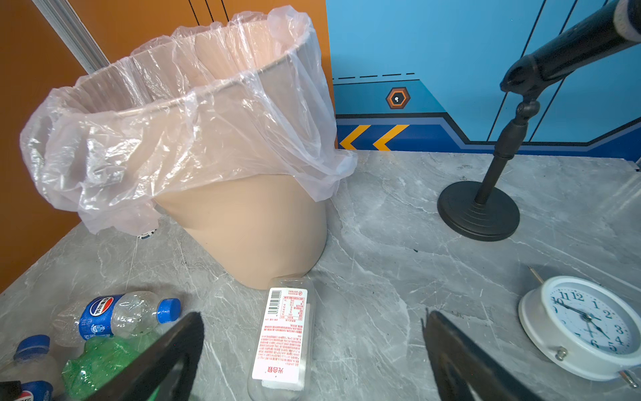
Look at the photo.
Does hugging the right side of the frame give less or more clearance from the white clock than hugging the left side?
less
If this photo were flipped left-to-right, on which side would the round stand @ column 488, row 222 appear, left or right?
left
Starting from the centre of the picture, which direction leads away from the white clock, left or right?
left
If the camera wanted to lean toward the round stand @ column 488, row 222, which way would it lean, left or right?
right
